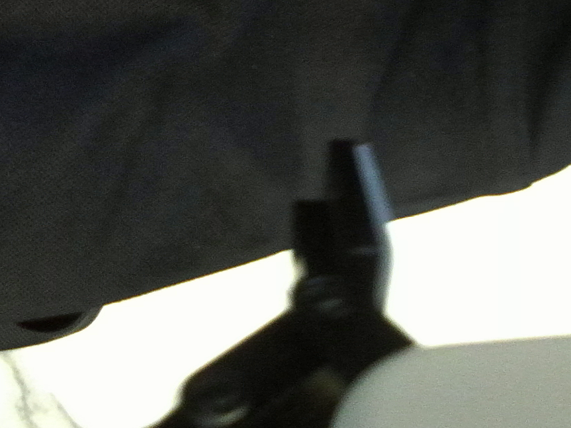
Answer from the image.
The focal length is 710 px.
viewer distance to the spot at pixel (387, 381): 0.076 m
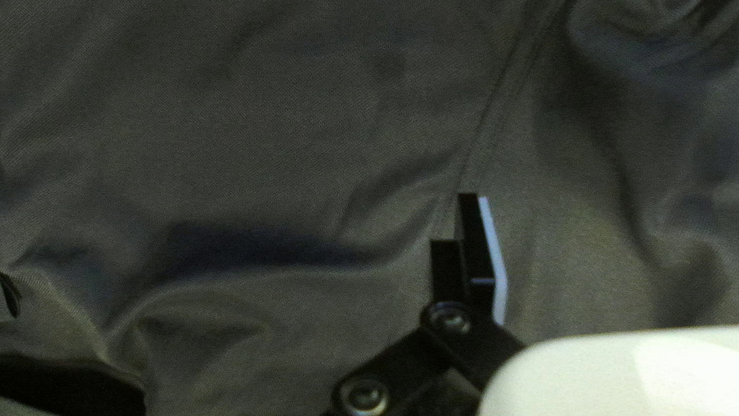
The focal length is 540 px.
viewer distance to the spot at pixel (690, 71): 0.162 m
